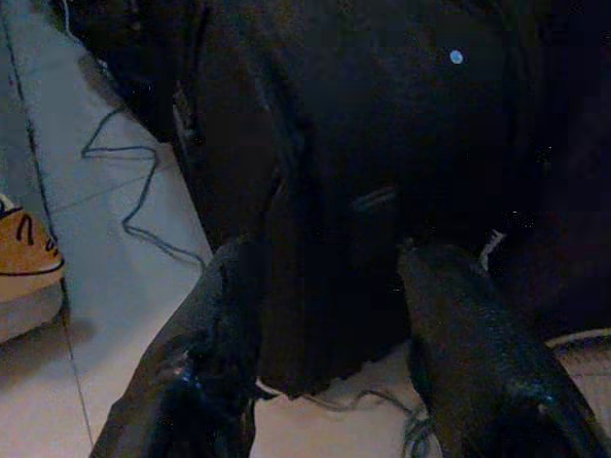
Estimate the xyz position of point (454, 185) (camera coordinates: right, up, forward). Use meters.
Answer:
(0.111, 0.033, 0.311)

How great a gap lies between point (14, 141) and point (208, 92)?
0.813m

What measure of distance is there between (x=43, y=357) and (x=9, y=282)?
250mm

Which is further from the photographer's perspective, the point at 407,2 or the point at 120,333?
the point at 120,333

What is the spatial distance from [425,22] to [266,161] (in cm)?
13.8

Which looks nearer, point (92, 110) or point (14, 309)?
point (14, 309)

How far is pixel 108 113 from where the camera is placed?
3.476 feet

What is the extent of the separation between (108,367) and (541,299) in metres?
0.697

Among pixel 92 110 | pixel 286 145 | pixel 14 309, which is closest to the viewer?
pixel 286 145

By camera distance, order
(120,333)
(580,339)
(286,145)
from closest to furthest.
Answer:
(286,145), (580,339), (120,333)

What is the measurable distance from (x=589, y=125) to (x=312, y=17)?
24.5 centimetres

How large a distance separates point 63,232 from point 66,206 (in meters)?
0.066

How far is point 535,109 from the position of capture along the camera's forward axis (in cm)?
29.3

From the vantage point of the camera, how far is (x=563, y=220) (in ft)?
1.276

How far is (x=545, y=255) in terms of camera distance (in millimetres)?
420

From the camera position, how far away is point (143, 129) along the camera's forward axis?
1031 millimetres

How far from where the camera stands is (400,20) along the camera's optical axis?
267 millimetres

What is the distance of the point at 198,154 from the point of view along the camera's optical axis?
0.391m

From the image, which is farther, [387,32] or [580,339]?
[580,339]

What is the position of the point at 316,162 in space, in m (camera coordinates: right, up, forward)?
(0.006, 0.039, 0.247)

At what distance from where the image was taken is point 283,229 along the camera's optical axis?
0.279m

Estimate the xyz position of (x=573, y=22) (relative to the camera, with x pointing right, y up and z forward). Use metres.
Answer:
(0.217, 0.168, 0.335)

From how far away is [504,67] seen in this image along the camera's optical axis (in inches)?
10.68
